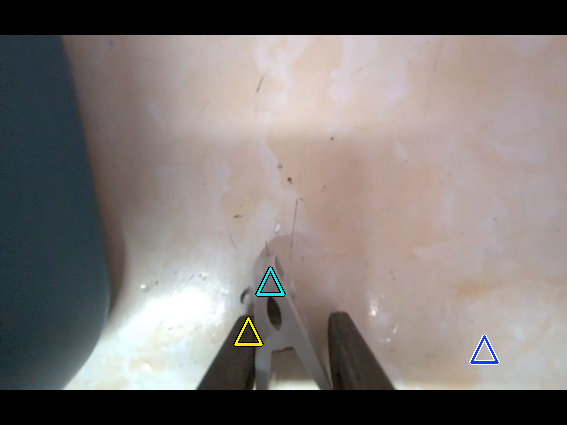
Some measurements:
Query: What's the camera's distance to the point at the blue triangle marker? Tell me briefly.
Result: Maybe 10.1 centimeters.
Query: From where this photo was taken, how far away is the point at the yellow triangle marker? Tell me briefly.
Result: About 8.6 centimeters from the camera.
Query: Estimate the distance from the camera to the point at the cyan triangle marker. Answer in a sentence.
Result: The point at the cyan triangle marker sits about 8.9 centimeters away.
